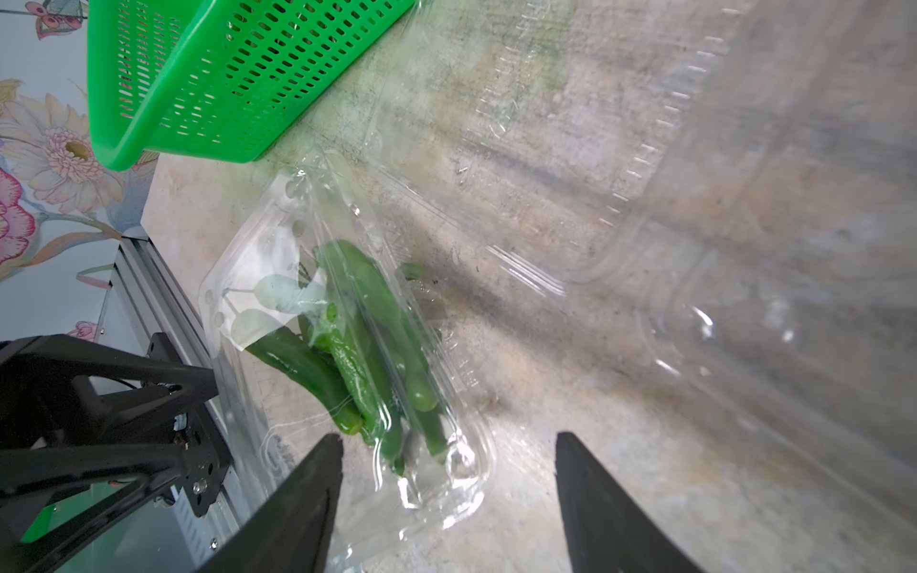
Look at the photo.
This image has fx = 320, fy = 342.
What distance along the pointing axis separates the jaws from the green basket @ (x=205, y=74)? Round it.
0.17 m

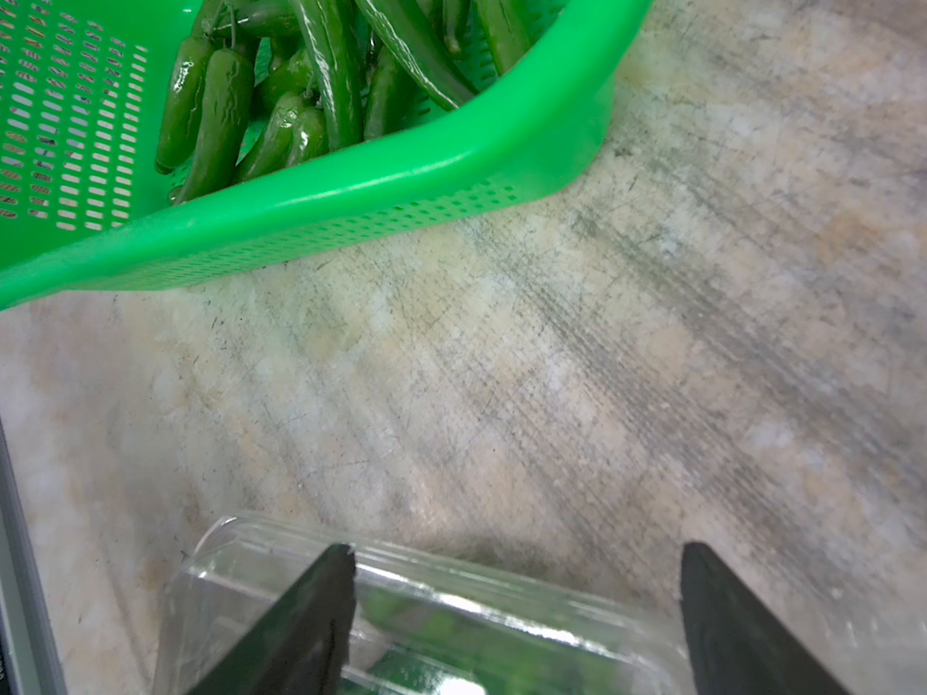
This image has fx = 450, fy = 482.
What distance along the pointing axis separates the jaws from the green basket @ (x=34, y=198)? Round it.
0.19 m

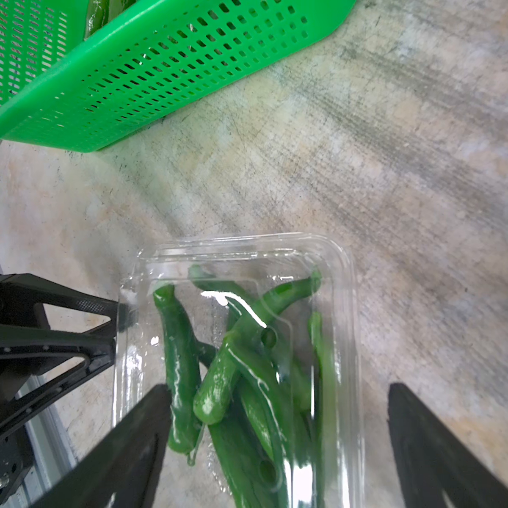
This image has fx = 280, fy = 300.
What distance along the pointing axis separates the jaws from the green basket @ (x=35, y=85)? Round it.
0.13 m

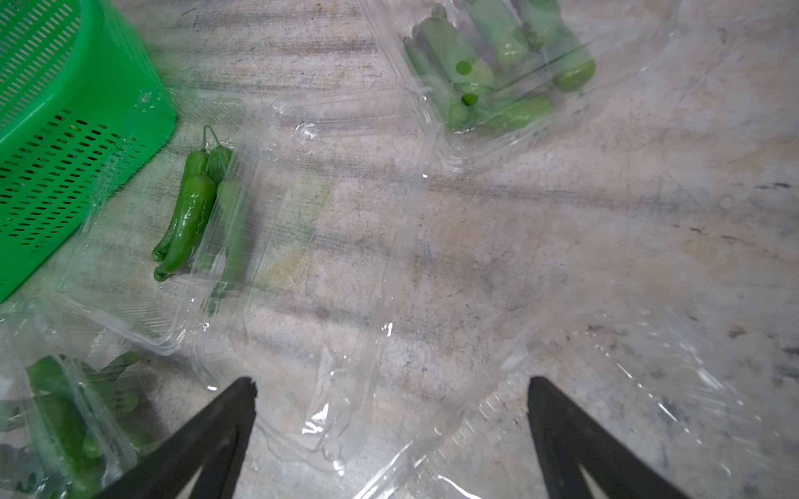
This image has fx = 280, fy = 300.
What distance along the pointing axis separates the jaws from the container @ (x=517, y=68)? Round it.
0.14 m

